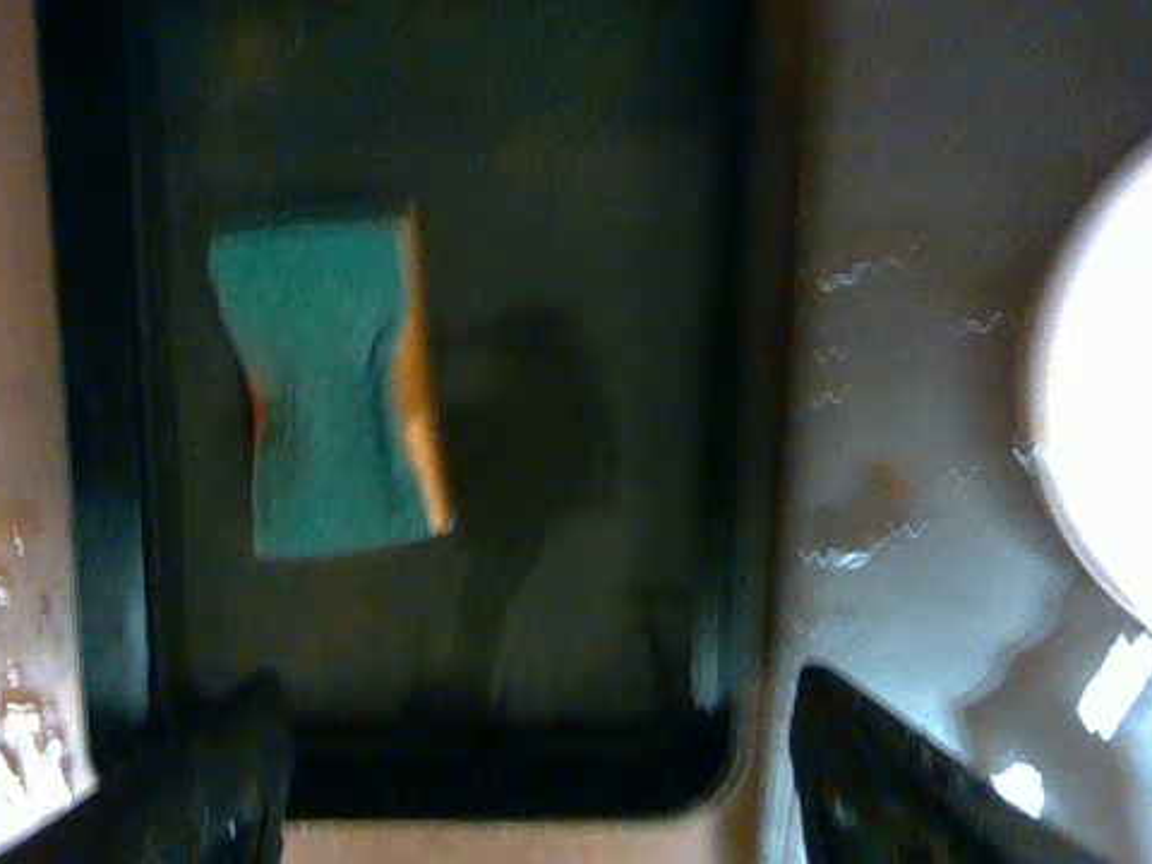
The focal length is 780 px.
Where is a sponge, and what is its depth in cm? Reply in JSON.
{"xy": [318, 277], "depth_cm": 22.2}
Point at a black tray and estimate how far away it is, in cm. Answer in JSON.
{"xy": [514, 661], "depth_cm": 26.5}
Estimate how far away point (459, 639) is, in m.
0.263
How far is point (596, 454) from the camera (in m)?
0.257
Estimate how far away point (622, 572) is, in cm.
26.2
